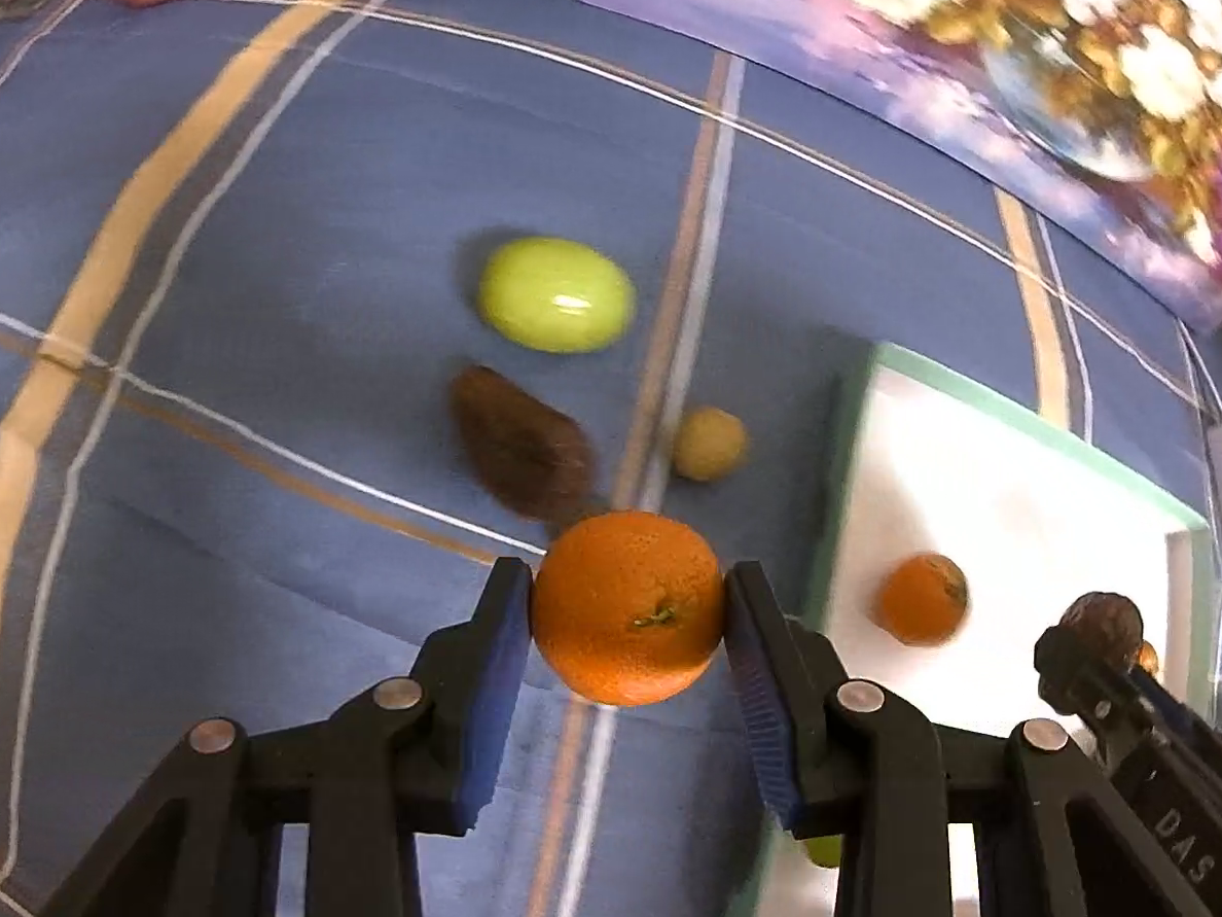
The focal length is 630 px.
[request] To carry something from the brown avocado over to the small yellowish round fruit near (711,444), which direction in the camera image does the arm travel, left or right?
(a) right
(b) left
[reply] (a)
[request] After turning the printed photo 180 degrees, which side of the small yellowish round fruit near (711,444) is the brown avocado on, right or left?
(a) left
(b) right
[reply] (b)
